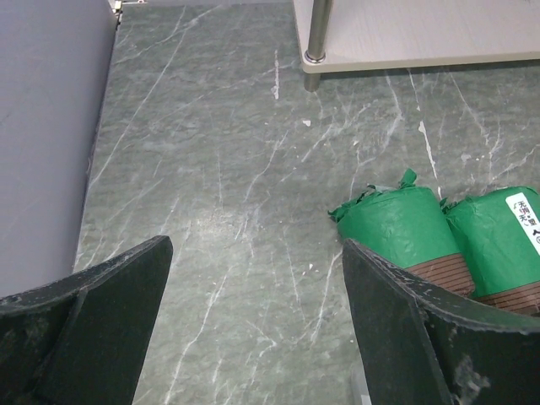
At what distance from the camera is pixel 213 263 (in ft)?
1.418

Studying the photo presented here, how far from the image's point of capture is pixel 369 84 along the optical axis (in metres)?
0.538

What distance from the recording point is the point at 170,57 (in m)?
0.561

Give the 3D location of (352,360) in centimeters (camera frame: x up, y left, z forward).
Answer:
(-18.5, -9.9, 38.9)

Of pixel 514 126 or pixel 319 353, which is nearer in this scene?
pixel 319 353

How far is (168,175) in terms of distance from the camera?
18.87 inches

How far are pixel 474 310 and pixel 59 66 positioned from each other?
0.550m

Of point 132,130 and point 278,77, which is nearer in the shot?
point 132,130

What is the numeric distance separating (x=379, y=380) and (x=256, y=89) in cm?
49.5

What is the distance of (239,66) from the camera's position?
1.816ft

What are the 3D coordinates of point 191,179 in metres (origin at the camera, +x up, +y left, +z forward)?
(0.037, 0.112, 0.477)

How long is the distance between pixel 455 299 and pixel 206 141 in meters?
0.456

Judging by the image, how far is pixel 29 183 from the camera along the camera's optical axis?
0.384 m

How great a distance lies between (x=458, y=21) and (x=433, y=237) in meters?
0.376

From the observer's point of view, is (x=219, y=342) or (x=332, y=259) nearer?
(x=219, y=342)

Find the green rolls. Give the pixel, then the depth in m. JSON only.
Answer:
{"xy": [396, 223], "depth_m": 0.346}

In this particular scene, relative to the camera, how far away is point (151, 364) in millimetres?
388

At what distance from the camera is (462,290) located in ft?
1.065
